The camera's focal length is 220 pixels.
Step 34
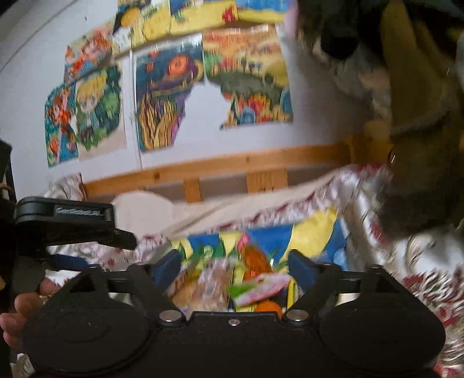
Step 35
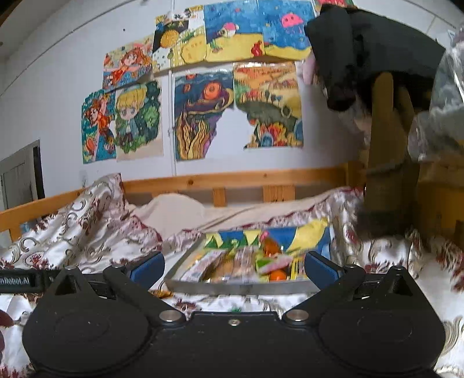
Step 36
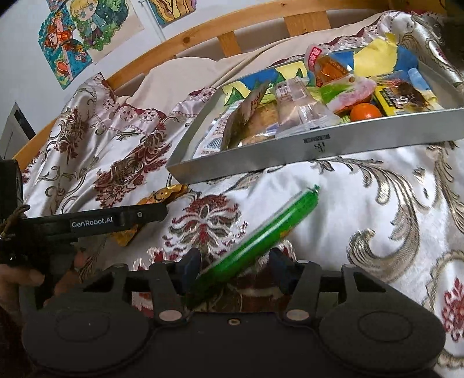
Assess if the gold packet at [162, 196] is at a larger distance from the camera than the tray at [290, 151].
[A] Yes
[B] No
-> A
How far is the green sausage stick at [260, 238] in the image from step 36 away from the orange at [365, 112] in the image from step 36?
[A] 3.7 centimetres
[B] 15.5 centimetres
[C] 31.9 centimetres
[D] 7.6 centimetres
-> B
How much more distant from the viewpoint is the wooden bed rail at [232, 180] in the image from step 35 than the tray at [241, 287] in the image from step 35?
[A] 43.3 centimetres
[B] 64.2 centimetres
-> A
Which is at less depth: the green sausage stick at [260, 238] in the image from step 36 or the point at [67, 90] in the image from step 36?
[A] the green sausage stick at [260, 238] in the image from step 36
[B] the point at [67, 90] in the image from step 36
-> A
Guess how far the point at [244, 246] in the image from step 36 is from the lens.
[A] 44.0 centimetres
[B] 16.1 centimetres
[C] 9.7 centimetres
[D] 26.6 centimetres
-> B
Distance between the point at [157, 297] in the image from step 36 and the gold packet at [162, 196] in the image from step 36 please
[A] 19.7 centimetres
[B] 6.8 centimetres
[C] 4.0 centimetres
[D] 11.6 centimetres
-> A
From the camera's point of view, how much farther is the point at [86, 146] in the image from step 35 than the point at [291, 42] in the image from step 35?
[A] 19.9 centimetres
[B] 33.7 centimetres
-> A
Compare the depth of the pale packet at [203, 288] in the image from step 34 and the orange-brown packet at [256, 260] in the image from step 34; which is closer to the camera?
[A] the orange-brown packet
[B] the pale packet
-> B
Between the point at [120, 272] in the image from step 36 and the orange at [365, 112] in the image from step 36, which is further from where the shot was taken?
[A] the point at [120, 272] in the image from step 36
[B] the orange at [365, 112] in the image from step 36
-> B
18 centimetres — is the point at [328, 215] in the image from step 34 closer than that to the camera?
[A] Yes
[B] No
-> B
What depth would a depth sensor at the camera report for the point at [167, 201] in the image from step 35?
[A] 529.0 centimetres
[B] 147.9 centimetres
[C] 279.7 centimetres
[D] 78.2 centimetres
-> D
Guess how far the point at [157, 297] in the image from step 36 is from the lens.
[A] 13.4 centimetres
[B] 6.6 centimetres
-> B
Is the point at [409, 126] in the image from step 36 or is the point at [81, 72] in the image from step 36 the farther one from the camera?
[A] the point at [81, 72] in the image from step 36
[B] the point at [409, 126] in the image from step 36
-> A
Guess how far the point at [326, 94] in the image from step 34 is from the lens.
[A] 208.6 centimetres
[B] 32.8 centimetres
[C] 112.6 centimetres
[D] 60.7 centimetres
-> D
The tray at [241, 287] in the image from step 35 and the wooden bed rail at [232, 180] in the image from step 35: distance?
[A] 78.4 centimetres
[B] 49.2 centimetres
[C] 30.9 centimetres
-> B
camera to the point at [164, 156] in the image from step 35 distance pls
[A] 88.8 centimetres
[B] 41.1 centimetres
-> A
